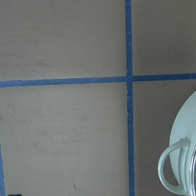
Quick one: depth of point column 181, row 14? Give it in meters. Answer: 0.458 m or so.
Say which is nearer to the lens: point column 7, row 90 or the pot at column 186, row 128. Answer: The pot at column 186, row 128, by the look of it.
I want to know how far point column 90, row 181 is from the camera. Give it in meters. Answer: Its depth is about 0.511 m.
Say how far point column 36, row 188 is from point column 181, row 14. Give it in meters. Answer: Straight line: 0.394 m.
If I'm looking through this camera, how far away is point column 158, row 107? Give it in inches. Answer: It's 19.1 in away.
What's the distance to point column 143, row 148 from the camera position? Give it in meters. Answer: Estimated at 0.497 m.
